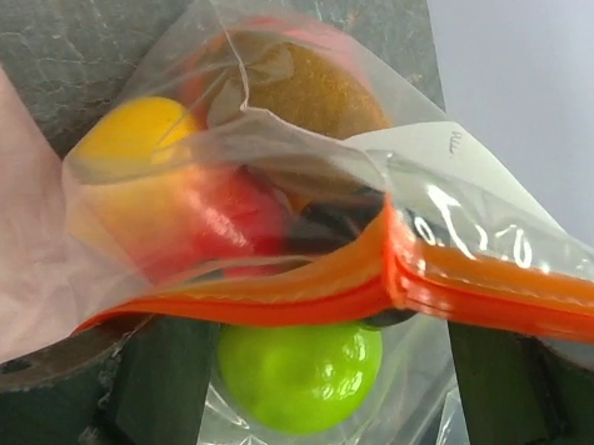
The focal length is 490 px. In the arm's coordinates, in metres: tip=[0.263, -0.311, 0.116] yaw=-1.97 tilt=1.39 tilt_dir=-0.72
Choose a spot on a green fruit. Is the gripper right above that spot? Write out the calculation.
Green fruit: at (299, 379)
Where the gripper would land: (109, 297)
Offset right in the image ≈ 0.035 m
Offset up in the image ≈ -0.032 m
Image right, in the arm's axes = (cos(yaw), sin(yaw)) = (cos(-1.97), sin(-1.97)) = (-0.389, -0.921)
Image up, in the arm's axes = (-sin(yaw), cos(yaw)) = (0.921, -0.389)
Move = offset right × image right + offset up × image up = 0.035 × (-0.389, -0.921) + (-0.032) × (0.921, -0.389) = (-0.043, -0.020) m
New position = tip + move = (0.263, -0.311) + (-0.043, -0.020) = (0.220, -0.331) m
Distance to move = √((-0.043)² + (-0.020)²) = 0.047 m
Lined up (within 0.02 m)? 0.047 ≥ 0.02, so no
